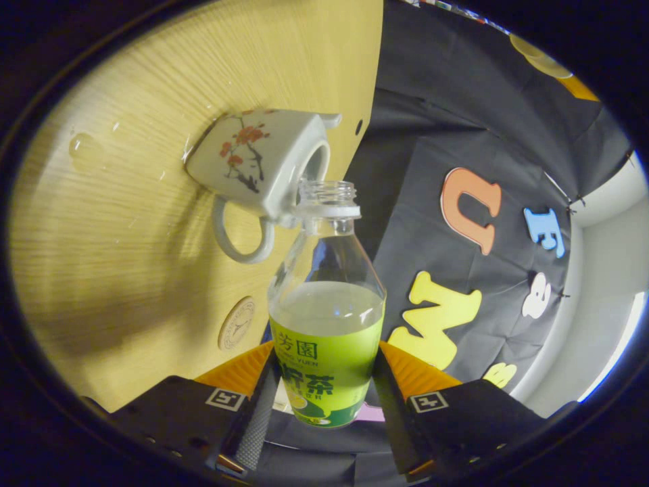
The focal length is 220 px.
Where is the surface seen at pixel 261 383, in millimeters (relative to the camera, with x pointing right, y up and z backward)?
(-31, -75, -80)

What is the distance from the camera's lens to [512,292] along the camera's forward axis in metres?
0.64

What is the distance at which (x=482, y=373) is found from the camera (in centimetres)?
59.4

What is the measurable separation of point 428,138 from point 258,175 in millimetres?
865

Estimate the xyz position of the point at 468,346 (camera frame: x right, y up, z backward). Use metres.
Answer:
(0.552, -0.449, -0.607)

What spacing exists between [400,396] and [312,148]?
0.14 metres

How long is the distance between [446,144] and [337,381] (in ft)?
3.10

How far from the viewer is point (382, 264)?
63.0 centimetres

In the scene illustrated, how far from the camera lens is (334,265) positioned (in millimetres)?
96

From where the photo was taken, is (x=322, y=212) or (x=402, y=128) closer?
(x=322, y=212)

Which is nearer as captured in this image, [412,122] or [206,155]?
[206,155]

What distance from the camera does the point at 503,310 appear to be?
2.071 ft

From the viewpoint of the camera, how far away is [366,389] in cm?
10.9

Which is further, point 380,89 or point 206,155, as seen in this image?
point 380,89

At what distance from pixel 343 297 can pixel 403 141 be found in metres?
0.81

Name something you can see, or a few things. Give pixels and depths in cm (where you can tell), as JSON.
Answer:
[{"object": "white teapot", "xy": [253, 162], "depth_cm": 8.5}, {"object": "wooden table", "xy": [119, 223]}, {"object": "green-labelled water bottle", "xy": [327, 324]}, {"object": "round coaster", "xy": [236, 324]}]

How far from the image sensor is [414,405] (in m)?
0.06

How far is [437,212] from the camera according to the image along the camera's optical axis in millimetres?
658
